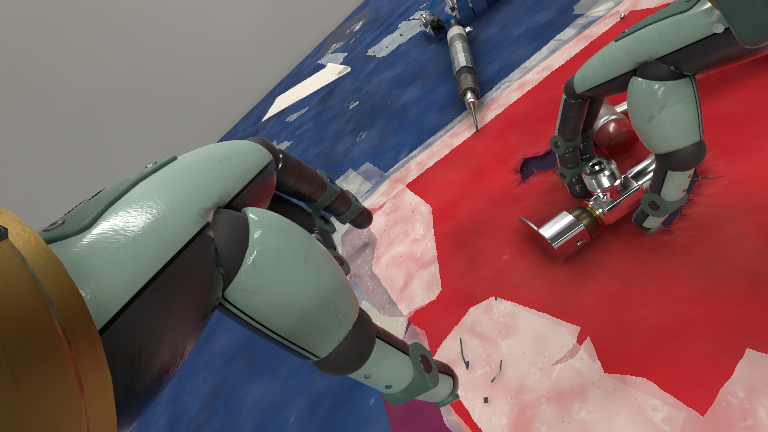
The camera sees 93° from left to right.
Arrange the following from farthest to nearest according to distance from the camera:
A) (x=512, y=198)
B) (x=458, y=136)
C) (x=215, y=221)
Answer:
(x=458, y=136), (x=512, y=198), (x=215, y=221)

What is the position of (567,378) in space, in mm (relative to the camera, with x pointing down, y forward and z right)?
(85, 190, 96)

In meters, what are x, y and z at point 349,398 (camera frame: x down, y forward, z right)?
(0.135, 0.268, -0.025)

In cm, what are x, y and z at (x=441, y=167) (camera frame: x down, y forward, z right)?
(-4.9, 36.8, 5.8)

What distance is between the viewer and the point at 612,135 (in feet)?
0.80

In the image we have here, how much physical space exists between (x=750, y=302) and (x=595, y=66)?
13.2 cm

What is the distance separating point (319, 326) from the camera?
3.23 inches

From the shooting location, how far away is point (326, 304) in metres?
0.08

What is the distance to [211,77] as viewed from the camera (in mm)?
1063

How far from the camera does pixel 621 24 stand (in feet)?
1.13

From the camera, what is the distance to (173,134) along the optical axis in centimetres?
107.3

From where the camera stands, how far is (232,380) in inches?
14.11

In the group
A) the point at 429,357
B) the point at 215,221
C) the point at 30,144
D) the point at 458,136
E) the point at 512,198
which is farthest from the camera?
the point at 30,144

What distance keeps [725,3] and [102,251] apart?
129 mm

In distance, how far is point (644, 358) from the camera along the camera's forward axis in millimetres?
178

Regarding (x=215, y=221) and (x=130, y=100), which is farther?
(x=130, y=100)

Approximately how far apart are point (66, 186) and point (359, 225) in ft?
3.94

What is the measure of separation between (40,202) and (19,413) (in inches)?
52.08

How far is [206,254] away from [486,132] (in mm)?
336

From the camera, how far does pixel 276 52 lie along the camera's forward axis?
1.11m

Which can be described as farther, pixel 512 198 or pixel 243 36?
pixel 243 36

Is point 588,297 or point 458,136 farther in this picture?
point 458,136
